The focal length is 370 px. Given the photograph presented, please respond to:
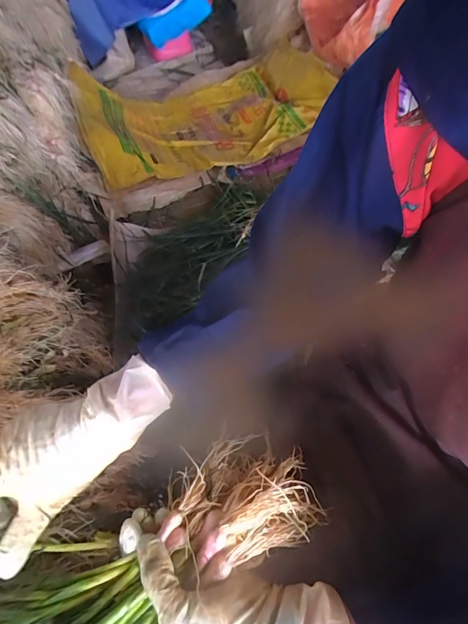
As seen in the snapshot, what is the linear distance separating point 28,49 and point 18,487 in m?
0.972

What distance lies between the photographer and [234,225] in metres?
0.984

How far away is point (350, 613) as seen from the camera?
251mm

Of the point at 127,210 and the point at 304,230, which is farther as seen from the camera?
the point at 127,210

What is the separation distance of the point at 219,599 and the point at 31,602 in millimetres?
141

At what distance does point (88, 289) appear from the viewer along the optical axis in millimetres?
861

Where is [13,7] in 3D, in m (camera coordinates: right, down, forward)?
(-0.469, -0.648, 0.777)

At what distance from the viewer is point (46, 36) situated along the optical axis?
0.941 meters

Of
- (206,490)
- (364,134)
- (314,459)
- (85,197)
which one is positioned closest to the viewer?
(364,134)

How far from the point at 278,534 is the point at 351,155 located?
0.289 meters

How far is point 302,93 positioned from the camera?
129.6 cm

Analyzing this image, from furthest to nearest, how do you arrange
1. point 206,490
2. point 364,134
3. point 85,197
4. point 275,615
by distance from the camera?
point 85,197, point 206,490, point 275,615, point 364,134

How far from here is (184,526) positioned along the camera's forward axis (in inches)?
11.79

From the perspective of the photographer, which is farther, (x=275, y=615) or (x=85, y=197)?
(x=85, y=197)

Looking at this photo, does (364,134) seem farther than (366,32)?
No

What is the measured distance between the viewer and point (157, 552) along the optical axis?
10.69 inches

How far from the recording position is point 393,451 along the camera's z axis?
35.2 centimetres

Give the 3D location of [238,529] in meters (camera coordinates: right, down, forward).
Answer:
(0.004, 0.166, 0.279)

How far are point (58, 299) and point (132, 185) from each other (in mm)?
660

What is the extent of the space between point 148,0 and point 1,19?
1022mm

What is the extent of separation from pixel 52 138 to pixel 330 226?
832 mm

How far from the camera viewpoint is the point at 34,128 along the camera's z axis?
81.9 centimetres

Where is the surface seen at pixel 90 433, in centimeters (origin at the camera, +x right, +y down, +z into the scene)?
(-11.2, 9.6, 28.7)
